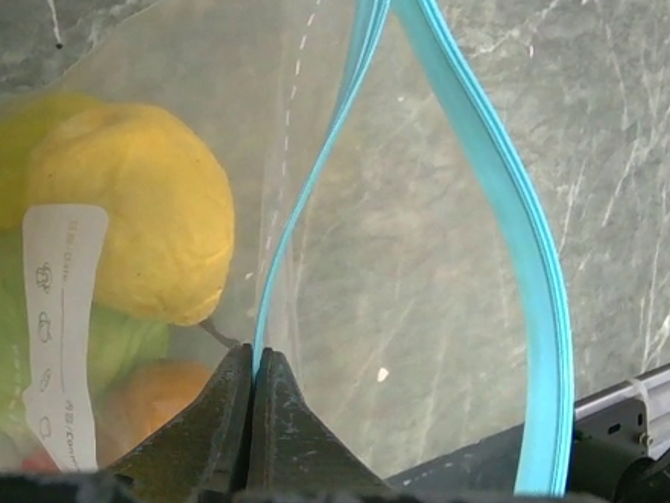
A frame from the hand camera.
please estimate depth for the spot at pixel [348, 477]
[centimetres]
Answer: about 7.8 cm
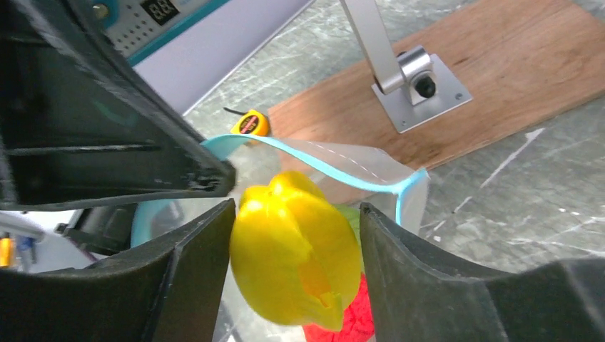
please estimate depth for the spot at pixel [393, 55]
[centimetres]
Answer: about 35.0 cm
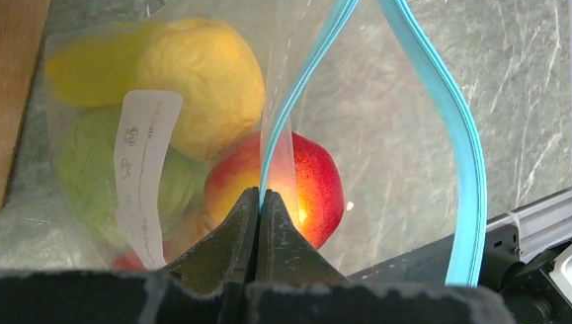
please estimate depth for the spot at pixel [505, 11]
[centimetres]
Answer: about 53.7 cm
